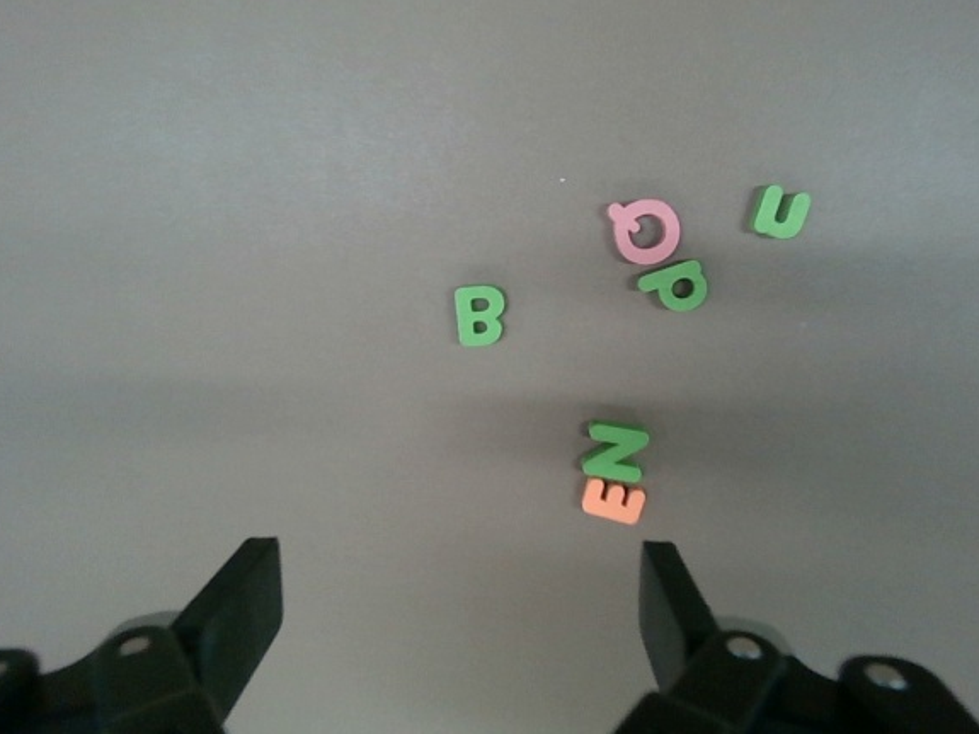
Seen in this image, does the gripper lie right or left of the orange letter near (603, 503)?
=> left
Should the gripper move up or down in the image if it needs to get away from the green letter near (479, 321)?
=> down
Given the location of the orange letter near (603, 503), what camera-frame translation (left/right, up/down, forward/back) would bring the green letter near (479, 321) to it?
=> right 68 millimeters, down 100 millimeters and forward 10 millimeters
